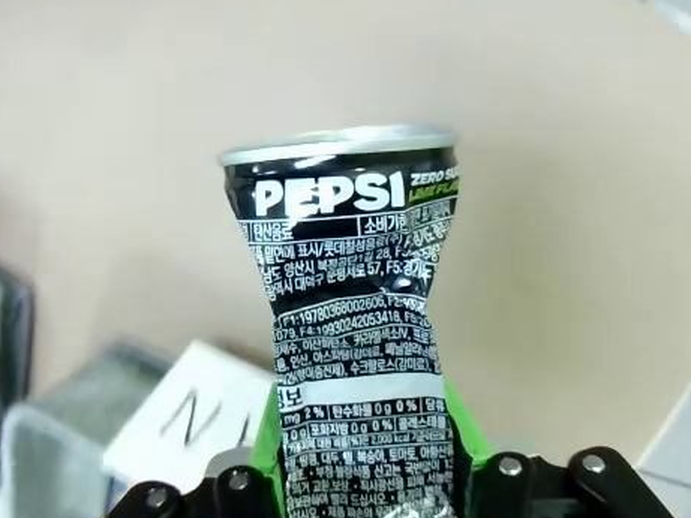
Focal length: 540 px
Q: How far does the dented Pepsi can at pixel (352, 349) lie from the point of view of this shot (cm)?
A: 11.6 cm.
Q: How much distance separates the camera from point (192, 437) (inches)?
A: 11.0 in.
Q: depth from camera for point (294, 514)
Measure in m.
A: 0.109 m.
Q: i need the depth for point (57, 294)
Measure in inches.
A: 14.4 in.
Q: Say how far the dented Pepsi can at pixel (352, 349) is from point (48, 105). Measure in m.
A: 0.328 m.
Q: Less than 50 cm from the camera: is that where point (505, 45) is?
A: Yes.
